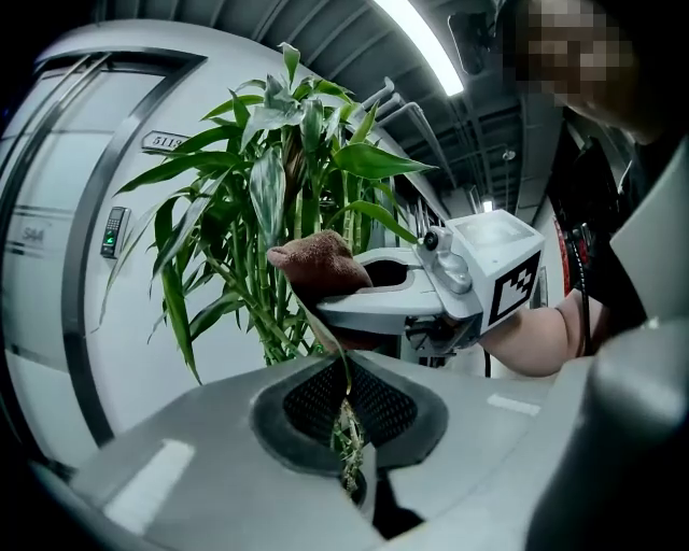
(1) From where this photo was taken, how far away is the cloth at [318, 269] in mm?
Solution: 110mm.
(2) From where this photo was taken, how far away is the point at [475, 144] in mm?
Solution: 1542mm.
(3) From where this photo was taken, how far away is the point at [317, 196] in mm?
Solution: 289mm.
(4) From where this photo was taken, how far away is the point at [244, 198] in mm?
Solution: 307mm.
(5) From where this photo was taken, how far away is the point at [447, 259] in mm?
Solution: 123mm.
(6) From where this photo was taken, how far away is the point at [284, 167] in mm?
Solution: 206mm.
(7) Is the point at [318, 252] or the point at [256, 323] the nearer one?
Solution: The point at [318, 252].
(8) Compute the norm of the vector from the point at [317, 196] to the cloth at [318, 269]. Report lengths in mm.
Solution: 231mm.
